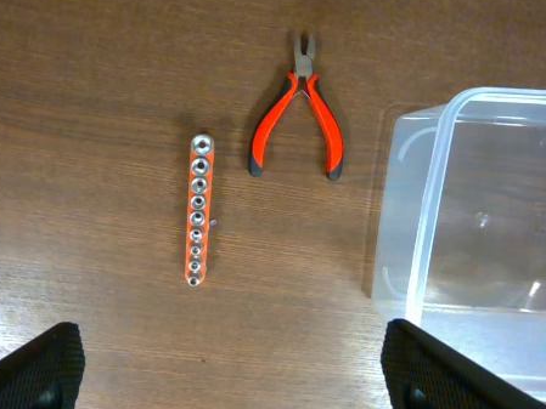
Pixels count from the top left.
**Question:** Tell me the distance between the surface at column 493, row 246 and the surface at column 438, row 196.
[A] 900 millimetres
[B] 275 millimetres
[C] 498 millimetres
[D] 152 millimetres
**Answer:** D

**Question:** Depth estimate for the surface at column 269, row 228, please.
[A] 327 millimetres
[B] 225 millimetres
[C] 155 millimetres
**Answer:** A

**Question:** distance camera the surface at column 252, row 358
[A] 190 millimetres
[B] 347 millimetres
[C] 633 millimetres
[D] 1155 millimetres
**Answer:** B

**Question:** what depth is the surface at column 493, row 246 at
[A] 524 millimetres
[B] 350 millimetres
[C] 234 millimetres
[D] 784 millimetres
**Answer:** B

**Question:** What's the z-distance of the surface at column 358, row 174 from the camera?
[A] 327 millimetres
[B] 126 millimetres
[C] 203 millimetres
**Answer:** A

**Question:** Which one's further back, the surface at column 433, row 346 or the surface at column 342, row 191?
[A] the surface at column 342, row 191
[B] the surface at column 433, row 346
**Answer:** A

